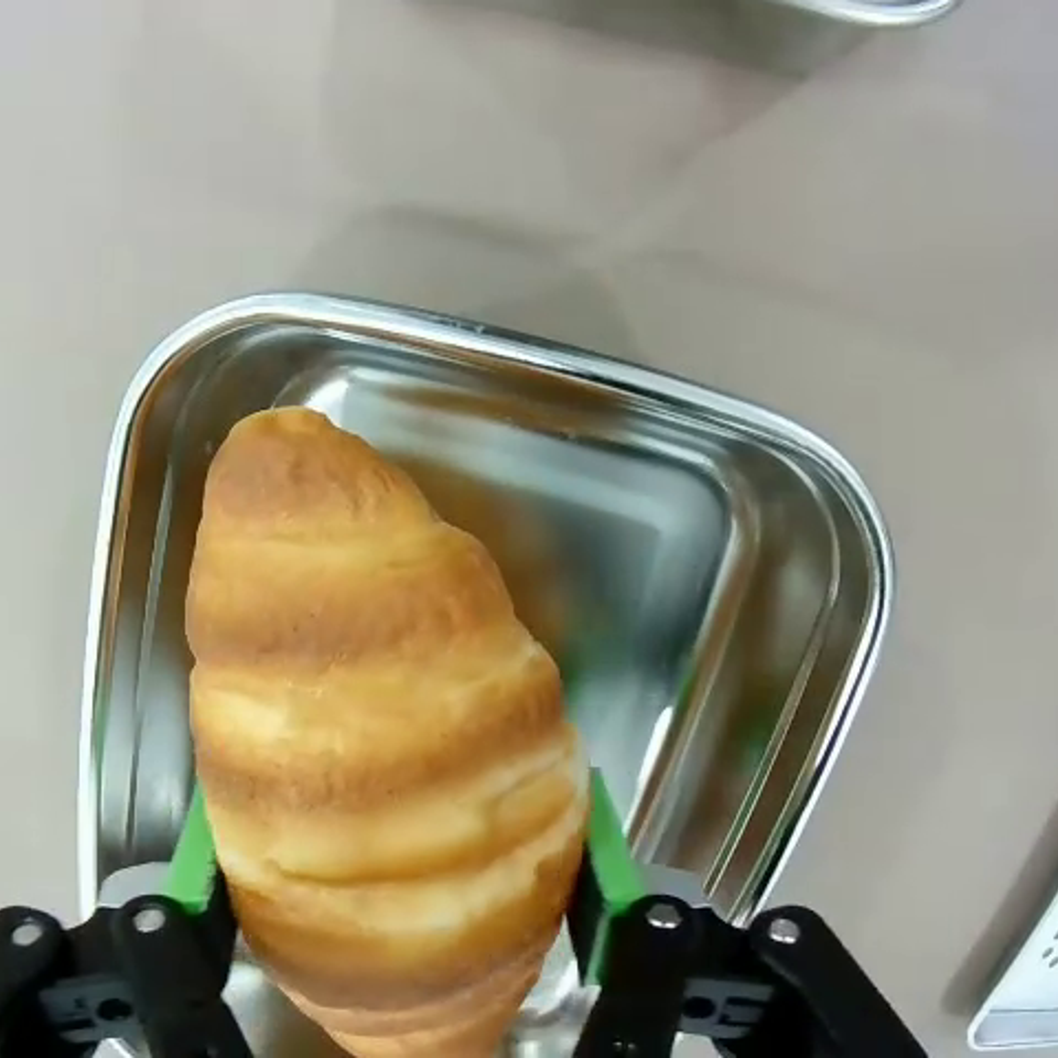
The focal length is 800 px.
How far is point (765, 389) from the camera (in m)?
0.15
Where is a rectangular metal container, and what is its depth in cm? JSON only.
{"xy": [691, 549], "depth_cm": 16.2}
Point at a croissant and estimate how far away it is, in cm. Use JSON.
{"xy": [386, 750], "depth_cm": 9.8}
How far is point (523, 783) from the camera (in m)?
0.11
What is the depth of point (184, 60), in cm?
15.1
